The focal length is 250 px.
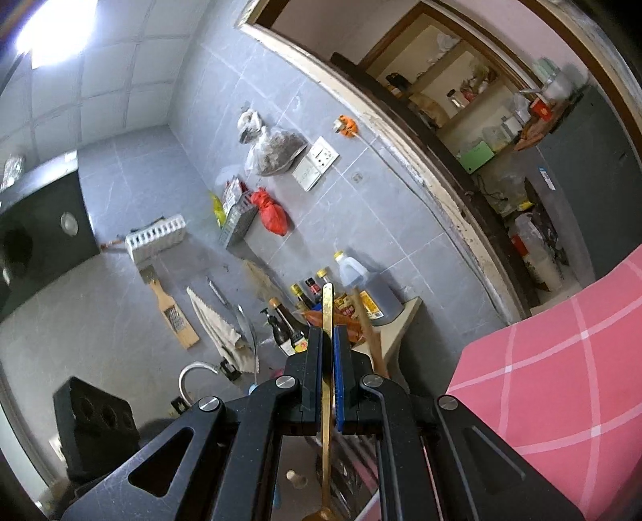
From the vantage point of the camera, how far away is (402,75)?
1.388 m

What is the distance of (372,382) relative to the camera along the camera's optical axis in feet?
0.253

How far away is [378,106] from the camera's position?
22.38 inches

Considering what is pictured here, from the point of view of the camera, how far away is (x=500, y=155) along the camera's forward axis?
1249mm

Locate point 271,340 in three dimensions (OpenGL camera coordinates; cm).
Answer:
(-19.5, -26.7, -90.5)

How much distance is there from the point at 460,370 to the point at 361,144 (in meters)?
0.577

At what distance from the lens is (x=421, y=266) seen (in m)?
0.652

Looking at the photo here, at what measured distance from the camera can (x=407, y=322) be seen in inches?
24.00

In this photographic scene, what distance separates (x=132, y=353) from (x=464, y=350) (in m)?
0.938

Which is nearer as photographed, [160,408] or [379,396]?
[379,396]

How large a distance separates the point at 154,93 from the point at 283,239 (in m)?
1.167

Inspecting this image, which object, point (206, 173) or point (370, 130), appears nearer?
point (370, 130)

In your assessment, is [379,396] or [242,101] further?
[242,101]

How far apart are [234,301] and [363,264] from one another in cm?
52.9

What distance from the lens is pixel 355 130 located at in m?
0.579

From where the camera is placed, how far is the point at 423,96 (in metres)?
1.408

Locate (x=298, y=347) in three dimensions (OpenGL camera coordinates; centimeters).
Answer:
(-7.8, -24.9, -76.6)

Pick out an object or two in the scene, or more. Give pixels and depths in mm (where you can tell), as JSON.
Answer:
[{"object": "wooden stick", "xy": [367, 329]}, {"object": "pink checked cloth", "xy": [562, 381]}, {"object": "thin gold-coloured utensil handle", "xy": [327, 309], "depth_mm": 121}]
